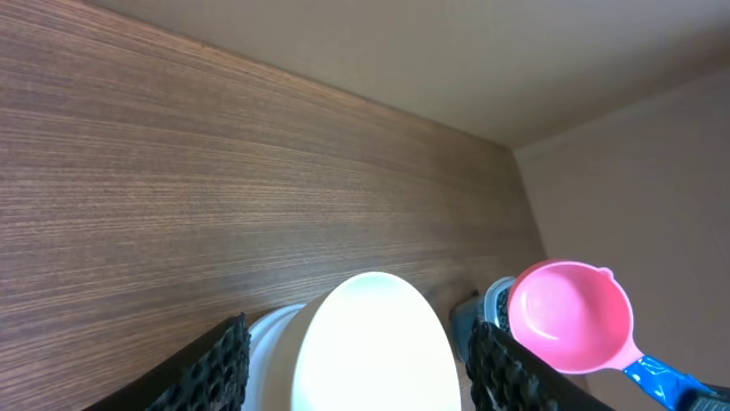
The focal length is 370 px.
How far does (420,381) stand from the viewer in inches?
12.30

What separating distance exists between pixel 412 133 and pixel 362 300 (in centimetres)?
36.1

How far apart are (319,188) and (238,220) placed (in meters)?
0.107

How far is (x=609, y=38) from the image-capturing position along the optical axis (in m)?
0.513

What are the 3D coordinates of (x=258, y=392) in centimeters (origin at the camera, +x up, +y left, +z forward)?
(-11.6, 6.8, 23.1)

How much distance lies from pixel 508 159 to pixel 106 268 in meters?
0.868

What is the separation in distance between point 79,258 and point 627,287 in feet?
3.134

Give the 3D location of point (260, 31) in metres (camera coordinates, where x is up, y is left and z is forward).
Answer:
(0.167, 0.101, 0.351)

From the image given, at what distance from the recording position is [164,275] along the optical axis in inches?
10.19

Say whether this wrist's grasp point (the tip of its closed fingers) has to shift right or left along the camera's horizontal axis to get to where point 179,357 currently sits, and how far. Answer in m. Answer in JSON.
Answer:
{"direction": "left", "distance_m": 0.034}

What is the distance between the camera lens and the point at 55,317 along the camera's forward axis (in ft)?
0.686

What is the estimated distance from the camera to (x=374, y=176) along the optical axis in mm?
479

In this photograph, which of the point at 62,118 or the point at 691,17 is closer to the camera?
the point at 62,118

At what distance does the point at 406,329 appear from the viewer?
31.4 cm

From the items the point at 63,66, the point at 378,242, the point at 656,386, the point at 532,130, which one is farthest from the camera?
the point at 532,130

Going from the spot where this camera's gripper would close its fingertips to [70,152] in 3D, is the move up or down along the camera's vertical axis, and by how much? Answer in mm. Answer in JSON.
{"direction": "up", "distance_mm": 69}

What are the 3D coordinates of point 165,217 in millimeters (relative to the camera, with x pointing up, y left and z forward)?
(-8, 148, 271)

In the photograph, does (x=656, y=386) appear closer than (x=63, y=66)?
Yes

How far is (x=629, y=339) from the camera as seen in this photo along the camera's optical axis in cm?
22.9

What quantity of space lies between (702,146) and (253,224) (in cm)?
87.0

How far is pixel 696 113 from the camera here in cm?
72.9

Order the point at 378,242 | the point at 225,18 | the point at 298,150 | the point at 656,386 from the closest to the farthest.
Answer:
the point at 656,386
the point at 225,18
the point at 298,150
the point at 378,242

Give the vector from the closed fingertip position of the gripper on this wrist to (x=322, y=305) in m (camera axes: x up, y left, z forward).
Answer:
(-0.025, 0.025, 0.124)

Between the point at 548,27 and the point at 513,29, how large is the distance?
0.050 meters

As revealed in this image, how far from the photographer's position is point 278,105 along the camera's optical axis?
39.0 centimetres

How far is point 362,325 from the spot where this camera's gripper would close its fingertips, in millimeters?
221

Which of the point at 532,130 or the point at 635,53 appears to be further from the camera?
the point at 532,130
